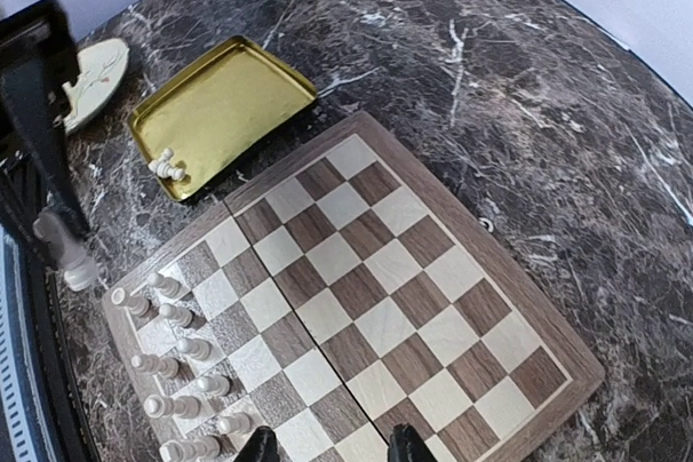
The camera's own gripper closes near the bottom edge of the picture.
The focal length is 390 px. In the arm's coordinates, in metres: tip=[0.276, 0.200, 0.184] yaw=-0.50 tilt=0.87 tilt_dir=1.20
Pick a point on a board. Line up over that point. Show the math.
Board: pixel (359, 307)
Going straight down, the gripper lands at: (371, 422)
Offset right in the picture ≈ -0.005 m
Offset up in the picture ≈ 0.077 m
Picture right, in the arm's axes = (cos(yaw), sin(yaw)) = (cos(-0.50), sin(-0.50)) = (0.878, -0.479)
Picture up, in the arm's axes = (-sin(yaw), cos(yaw)) = (0.479, 0.878)
Move = offset right · picture right + offset up · picture up = -0.005 · (0.878, -0.479) + 0.077 · (0.479, 0.878) = (0.032, 0.070) m
Goal = tip + move = (0.276, 0.200) + (0.032, 0.070) = (0.308, 0.270) m
Distance to move = √(0.032² + 0.070²) = 0.077 m
Already lined up (within 0.02 m)? 0.077 ≥ 0.02, so no
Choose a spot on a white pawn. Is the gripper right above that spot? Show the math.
White pawn: pixel (138, 305)
Going straight down, the gripper lands at: (371, 422)
Offset right in the picture ≈ -0.177 m
Offset up in the picture ≈ 0.080 m
Picture right, in the arm's axes = (cos(yaw), sin(yaw)) = (cos(-0.50), sin(-0.50)) = (0.878, -0.479)
Picture up, in the arm's axes = (-sin(yaw), cos(yaw)) = (0.479, 0.878)
Move = offset right · picture right + offset up · picture up = -0.177 · (0.878, -0.479) + 0.080 · (0.479, 0.878) = (-0.117, 0.155) m
Goal = tip + move = (0.276, 0.200) + (-0.117, 0.155) = (0.159, 0.355) m
Distance to move = √((-0.117)² + 0.155²) = 0.194 m
Lined up (within 0.02 m)? 0.194 ≥ 0.02, so no
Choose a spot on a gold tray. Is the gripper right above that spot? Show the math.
Gold tray: pixel (237, 92)
Going straight down, the gripper lands at: (371, 422)
Offset right in the picture ≈ -0.132 m
Offset up in the picture ≈ 0.322 m
Picture right, in the arm's axes = (cos(yaw), sin(yaw)) = (cos(-0.50), sin(-0.50)) = (0.878, -0.479)
Picture up, in the arm's axes = (-sin(yaw), cos(yaw)) = (0.479, 0.878)
Move = offset right · picture right + offset up · picture up = -0.132 · (0.878, -0.479) + 0.322 · (0.479, 0.878) = (0.038, 0.346) m
Goal = tip + move = (0.276, 0.200) + (0.038, 0.346) = (0.314, 0.546) m
Distance to move = √(0.038² + 0.346²) = 0.348 m
Lined up (within 0.02 m)? 0.348 ≥ 0.02, so no
